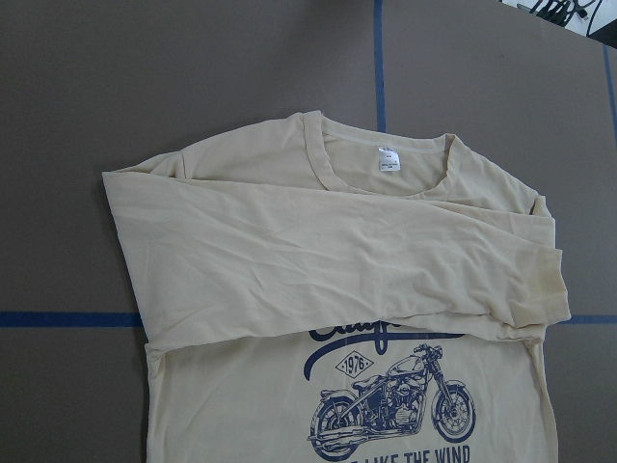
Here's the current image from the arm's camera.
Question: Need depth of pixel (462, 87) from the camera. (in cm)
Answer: 51.6 cm

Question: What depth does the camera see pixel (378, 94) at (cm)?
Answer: 46.1 cm

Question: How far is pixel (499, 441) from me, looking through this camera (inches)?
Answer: 17.4 in

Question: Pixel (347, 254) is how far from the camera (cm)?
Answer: 40.2 cm

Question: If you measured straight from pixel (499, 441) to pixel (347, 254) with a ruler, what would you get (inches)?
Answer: 9.6 in

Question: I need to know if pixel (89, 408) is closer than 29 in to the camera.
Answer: yes

